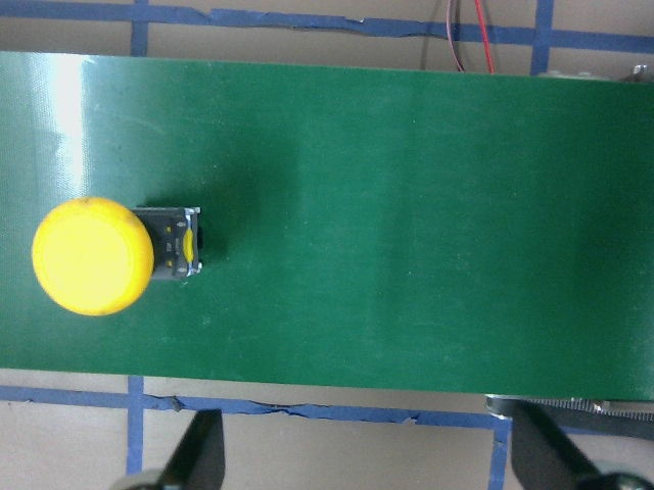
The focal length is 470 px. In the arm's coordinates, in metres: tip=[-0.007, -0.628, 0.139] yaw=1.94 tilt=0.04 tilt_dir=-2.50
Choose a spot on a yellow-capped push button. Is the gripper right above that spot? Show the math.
Yellow-capped push button: pixel (92, 247)
Going straight down, the gripper lands at: (356, 360)
Gap right in the picture ~ -0.089 m
Gap up in the picture ~ 0.061 m
Picture right, in the arm's axes = (cos(yaw), sin(yaw)) = (cos(1.94), sin(1.94)) = (-0.361, 0.933)
Picture up, in the arm's axes = (-sin(yaw), cos(yaw)) = (-0.933, -0.361)
Move = gap right * picture right + gap up * picture up = -0.089 * (-0.361, 0.933) + 0.061 * (-0.933, -0.361) = (-0.025, -0.105) m
New position = tip + move = (-0.007, -0.628) + (-0.025, -0.105) = (-0.032, -0.733) m
Distance to move = sqrt((-0.025)**2 + (-0.105)**2) = 0.108 m
Lined up (within 0.02 m)? 0.108 >= 0.02, so no
